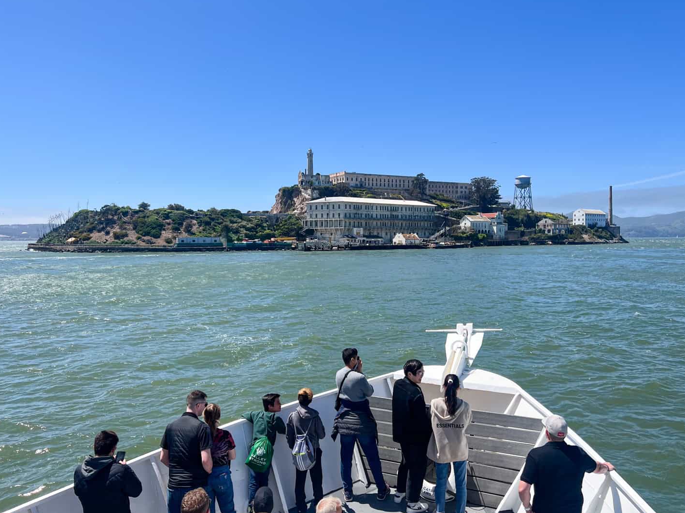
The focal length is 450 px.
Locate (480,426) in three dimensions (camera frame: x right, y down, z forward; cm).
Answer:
(150, 186, 495)

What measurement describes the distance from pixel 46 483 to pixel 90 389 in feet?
17.2

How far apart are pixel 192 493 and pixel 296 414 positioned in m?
1.98

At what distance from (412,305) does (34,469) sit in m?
21.3

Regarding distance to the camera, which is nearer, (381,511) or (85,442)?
(381,511)

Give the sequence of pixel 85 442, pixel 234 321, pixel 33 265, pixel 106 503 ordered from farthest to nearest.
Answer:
pixel 33 265 > pixel 234 321 > pixel 85 442 > pixel 106 503

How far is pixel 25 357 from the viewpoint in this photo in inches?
663

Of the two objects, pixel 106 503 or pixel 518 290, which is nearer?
pixel 106 503

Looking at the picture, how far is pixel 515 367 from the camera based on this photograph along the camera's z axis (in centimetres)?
1472

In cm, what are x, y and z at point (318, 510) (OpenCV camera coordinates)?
(-14, 151, 268)

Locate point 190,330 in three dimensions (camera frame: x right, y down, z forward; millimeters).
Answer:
(-7099, 3486, 21109)

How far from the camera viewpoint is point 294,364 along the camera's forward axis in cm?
1544

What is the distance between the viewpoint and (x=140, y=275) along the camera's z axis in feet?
159

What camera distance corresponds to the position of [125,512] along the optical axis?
3477 millimetres

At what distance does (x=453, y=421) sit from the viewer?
4.31m

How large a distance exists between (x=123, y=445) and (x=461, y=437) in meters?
8.16

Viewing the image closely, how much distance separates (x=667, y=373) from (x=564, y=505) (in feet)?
43.4

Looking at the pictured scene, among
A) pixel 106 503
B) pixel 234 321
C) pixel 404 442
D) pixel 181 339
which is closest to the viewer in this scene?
pixel 106 503

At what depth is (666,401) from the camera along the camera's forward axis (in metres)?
11.6

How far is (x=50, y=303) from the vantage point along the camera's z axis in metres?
29.9

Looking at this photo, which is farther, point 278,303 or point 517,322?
point 278,303

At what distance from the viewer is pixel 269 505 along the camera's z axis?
3283 mm

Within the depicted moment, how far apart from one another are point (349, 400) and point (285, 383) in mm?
9217
